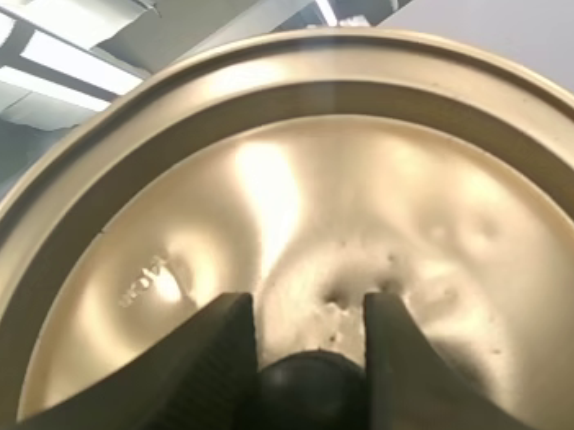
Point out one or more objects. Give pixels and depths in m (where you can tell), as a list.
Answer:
- black knob (304, 411)
- lid (497, 264): 0.131 m

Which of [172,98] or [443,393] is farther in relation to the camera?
[172,98]

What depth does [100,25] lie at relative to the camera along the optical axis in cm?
236.8

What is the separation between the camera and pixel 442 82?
133mm

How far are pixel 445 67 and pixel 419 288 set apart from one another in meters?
0.048

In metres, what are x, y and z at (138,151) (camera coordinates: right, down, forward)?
(-0.032, -0.014, 0.144)

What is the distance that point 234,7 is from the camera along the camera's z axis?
262.1 cm

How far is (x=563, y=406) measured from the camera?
0.405ft

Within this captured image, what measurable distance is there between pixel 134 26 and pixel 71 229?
250.0 cm

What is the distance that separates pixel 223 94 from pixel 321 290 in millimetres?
48

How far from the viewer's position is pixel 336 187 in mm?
141

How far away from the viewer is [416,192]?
5.41 inches

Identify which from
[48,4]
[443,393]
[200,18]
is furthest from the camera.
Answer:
[200,18]

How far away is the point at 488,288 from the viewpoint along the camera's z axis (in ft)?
0.430

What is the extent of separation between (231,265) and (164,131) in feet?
0.108

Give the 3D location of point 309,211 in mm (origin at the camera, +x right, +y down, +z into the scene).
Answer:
(5, -1, 141)

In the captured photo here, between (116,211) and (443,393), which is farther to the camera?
(116,211)

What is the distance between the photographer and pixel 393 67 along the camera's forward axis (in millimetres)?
136
